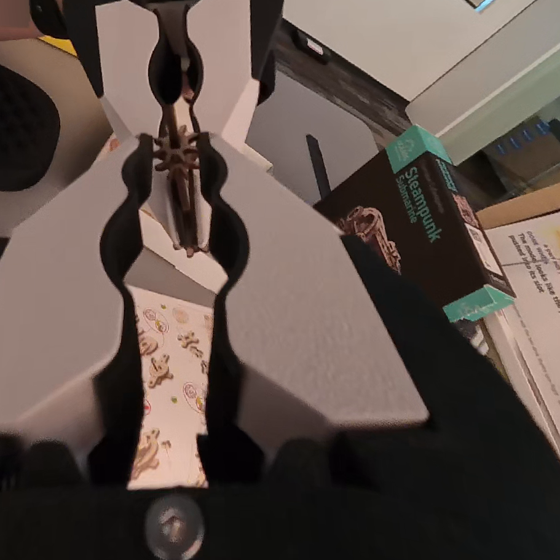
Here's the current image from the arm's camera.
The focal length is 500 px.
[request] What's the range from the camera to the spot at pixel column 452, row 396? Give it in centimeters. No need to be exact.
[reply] I'd say 8 cm.
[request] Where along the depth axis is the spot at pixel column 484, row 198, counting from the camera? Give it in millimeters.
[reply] 3633 mm.
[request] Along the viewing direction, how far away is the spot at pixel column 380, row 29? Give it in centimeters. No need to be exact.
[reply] The spot at pixel column 380, row 29 sits about 314 cm away.
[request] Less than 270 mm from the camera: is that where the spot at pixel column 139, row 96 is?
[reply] Yes.
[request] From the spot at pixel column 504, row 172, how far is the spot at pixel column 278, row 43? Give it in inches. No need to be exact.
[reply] Roughly 76 in.
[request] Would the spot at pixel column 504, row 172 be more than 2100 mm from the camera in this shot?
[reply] Yes.
